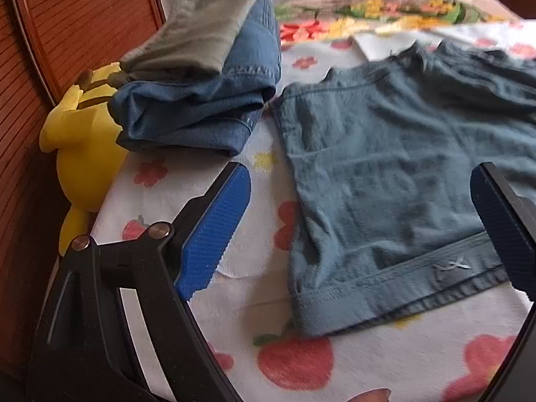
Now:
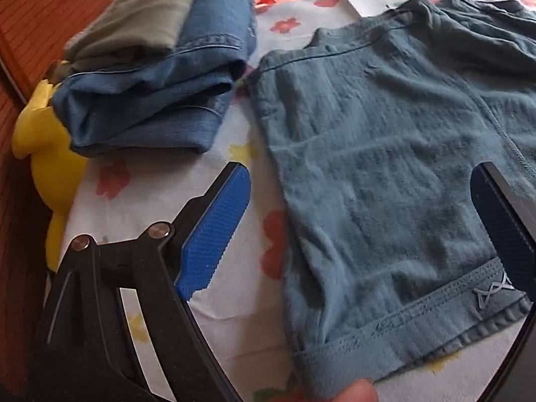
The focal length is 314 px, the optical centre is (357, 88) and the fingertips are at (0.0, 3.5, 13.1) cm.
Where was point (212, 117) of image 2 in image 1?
[243, 128]
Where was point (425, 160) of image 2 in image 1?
[407, 171]
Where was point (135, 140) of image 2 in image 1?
[179, 140]
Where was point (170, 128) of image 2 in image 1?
[209, 133]
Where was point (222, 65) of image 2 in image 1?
[257, 89]
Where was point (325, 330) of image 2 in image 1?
[318, 280]
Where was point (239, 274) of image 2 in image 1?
[254, 245]
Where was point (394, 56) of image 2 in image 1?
[392, 93]
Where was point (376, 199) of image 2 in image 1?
[366, 197]
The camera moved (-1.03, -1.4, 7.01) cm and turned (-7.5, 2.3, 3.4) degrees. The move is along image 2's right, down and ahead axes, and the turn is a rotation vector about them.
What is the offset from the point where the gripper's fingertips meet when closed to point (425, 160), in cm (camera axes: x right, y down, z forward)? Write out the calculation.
Same point in image 1: (407, 171)
Lens distortion: small
Without the rotation = (407, 171) rotated by (7.5, -2.3, -3.4) degrees = (397, 125)
Parallax in y = 125 - 160 = -35 px
Pixels from centre = 125 - 88 = 37 px
Depth = (focal length × move down - pixels from centre × move ahead) / parallax = (314 × (-1.4) - 37 × 7.01) / (-35) = (-439.6 - 259.37) / (-35) = -698.97 / (-35) = 20.0 cm
Right of the camera ≈ 4.5 cm
Down from the camera ≈ 4.7 cm
Offset = (right, down, depth) - fingertips = (4.5, 4.7, 20.0) - (0.0, 3.5, 13.1) = (4.5, 1.2, 6.9) cm
Would the fingertips close on that exact spot? no
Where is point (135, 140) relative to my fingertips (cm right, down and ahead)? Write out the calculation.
Same point in image 1: (179, 140)
Lens distortion: too large to triangulate
Depth by eye ≈ 19.3 cm
Right of the camera ≈ -16.9 cm
Down from the camera ≈ 4.0 cm
Offset = (right, down, depth) - fingertips = (-16.9, 4.0, 19.3) - (0.0, 3.5, 13.1) = (-16.9, 0.5, 6.2) cm
Would the fingertips close on that exact spot? no
